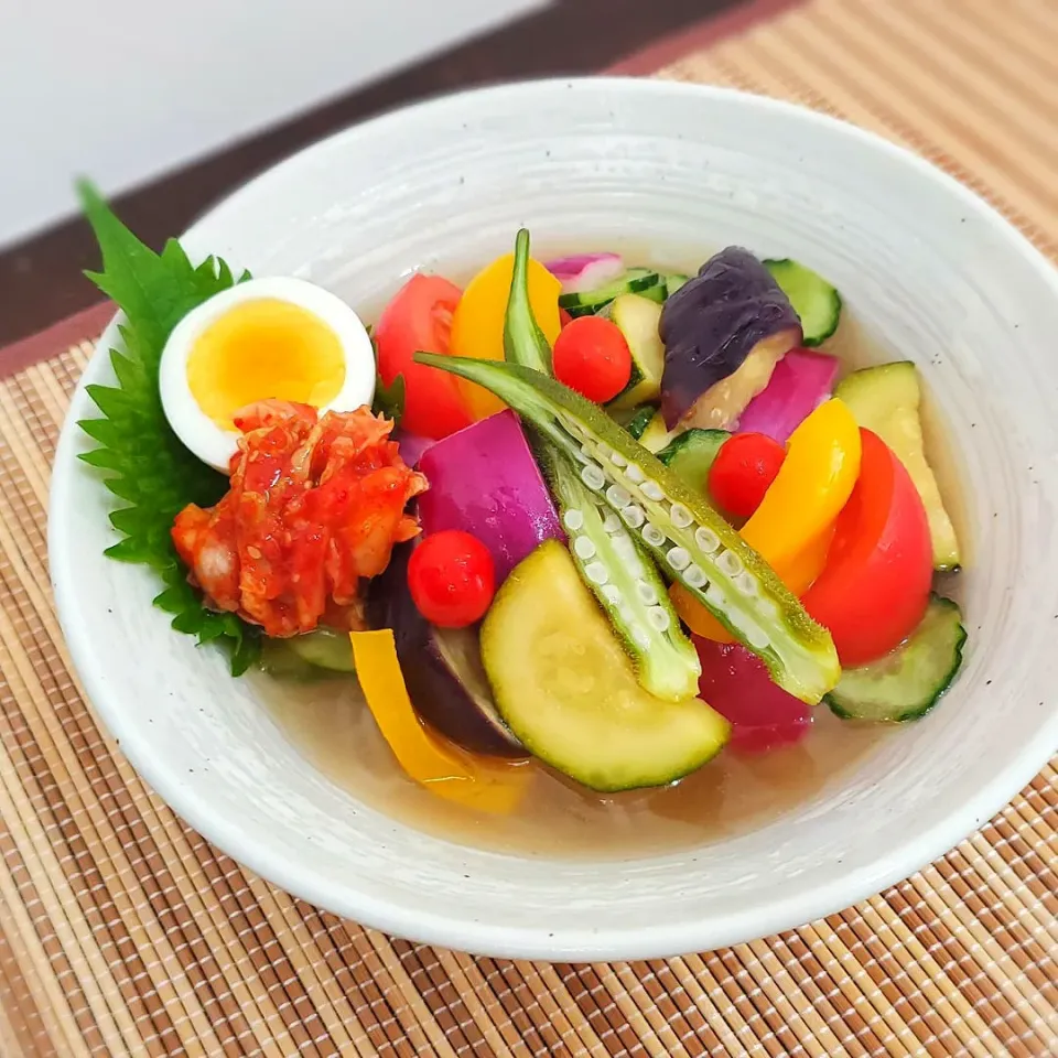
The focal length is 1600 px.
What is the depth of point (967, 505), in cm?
32.4
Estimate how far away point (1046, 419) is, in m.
0.31
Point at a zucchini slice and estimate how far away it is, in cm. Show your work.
Position in the image: (585, 686)
Edge pixels: (499, 591), (673, 780)
Size in pixels = √((673 - 499)² + (780 - 591)²) = 257 px
Physical size ≈ 4.7 cm
Distance = focal length · physical size / size in pixels = 1600 · 4.7 / 257 = 29.3 cm
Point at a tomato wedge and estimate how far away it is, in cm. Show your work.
Position in the image: (875, 561)
Edge pixels: (860, 665), (891, 451)
Size in pixels = √((891 - 860)² + (665 - 451)²) = 216 px
Physical size ≈ 4.1 cm
Distance = focal length · physical size / size in pixels = 1600 · 4.1 / 216 = 30.4 cm
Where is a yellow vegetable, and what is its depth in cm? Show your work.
Position in the image: (795, 510)
Edge pixels: (711, 638), (854, 420)
Size in pixels = √((854 - 711)² + (638 - 420)²) = 261 px
Physical size ≈ 4.8 cm
Distance = focal length · physical size / size in pixels = 1600 · 4.8 / 261 = 29.4 cm
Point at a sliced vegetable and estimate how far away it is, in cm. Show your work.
Position in the image: (605, 537)
Edge pixels: (516, 239), (675, 699)
Size in pixels = √((675 - 516)² + (699 - 239)²) = 487 px
Physical size ≈ 9.2 cm
Distance = focal length · physical size / size in pixels = 1600 · 9.2 / 487 = 30.2 cm
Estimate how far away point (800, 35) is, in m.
0.42
